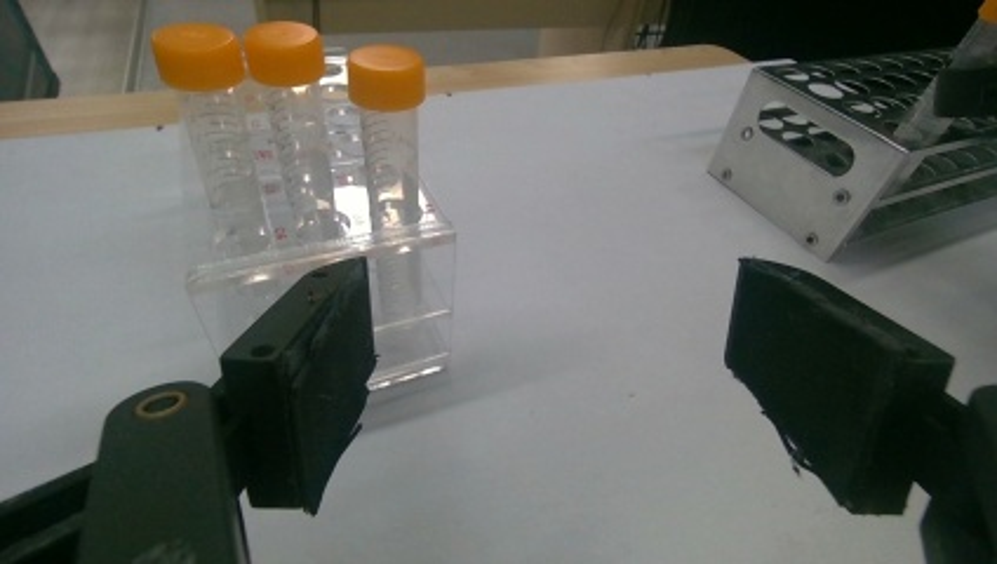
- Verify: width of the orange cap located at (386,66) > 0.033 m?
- no
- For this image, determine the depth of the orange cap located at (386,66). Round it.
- 0.13 m
